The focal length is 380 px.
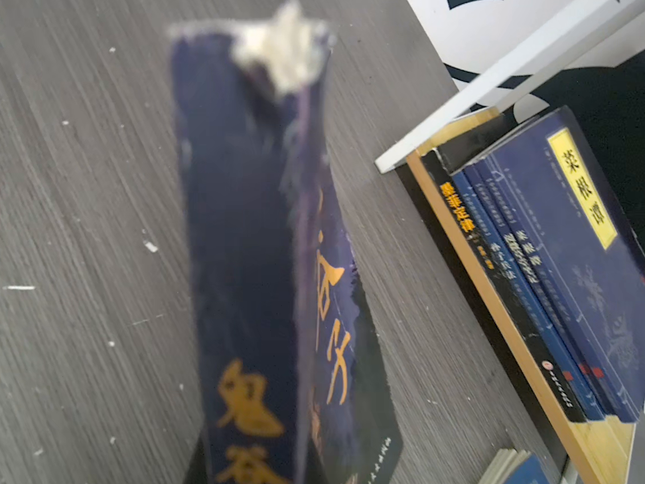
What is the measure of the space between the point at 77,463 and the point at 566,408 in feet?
1.03

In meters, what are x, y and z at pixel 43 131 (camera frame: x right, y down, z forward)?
(-0.136, -0.050, 0.169)

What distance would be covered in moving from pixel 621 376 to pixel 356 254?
0.611 ft

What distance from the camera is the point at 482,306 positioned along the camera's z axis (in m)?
0.36

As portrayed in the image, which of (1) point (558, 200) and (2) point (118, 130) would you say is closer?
(2) point (118, 130)

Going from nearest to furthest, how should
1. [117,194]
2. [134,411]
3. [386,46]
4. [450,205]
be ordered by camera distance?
[134,411] → [117,194] → [450,205] → [386,46]

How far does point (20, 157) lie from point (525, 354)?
0.34 m

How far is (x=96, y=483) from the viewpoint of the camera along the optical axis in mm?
142

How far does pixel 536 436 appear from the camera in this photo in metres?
0.34

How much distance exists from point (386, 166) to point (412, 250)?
67 mm

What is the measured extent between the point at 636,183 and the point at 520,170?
0.886ft

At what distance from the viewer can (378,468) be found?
21.3 centimetres

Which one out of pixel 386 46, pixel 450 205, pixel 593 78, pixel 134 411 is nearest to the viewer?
pixel 134 411

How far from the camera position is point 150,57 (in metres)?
0.22

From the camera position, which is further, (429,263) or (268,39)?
(429,263)

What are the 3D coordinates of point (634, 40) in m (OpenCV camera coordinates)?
(0.317, -0.196, 0.434)

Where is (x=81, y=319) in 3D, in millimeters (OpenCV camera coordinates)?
(-105, 32, 155)

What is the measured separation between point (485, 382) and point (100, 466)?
0.910 ft

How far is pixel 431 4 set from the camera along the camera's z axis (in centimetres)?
52.7

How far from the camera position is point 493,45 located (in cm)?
50.3

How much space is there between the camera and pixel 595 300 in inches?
11.70

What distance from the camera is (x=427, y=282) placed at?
1.054 ft

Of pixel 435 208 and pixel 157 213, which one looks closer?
pixel 157 213
